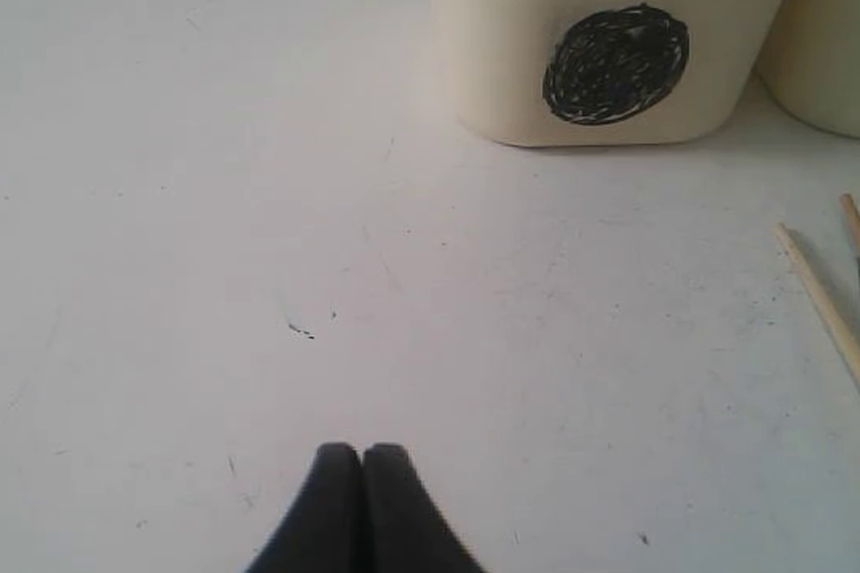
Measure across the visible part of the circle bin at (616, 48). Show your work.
Physical span ≈ 15.7 cm
Opposite edges: (439, 45), (760, 45)
Span in the image = 760 − 439 = 321 px
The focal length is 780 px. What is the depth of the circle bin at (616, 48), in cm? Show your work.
Distance = focal length × physical span / span in the image = 780 × 15.7 / 321 = 38.1 cm
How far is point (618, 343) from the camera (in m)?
0.31
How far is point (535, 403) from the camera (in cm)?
29.1
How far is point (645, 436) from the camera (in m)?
0.28
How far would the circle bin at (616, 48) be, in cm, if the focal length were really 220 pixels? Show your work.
Distance = focal length × physical span / span in the image = 220 × 15.7 / 321 = 10.8 cm
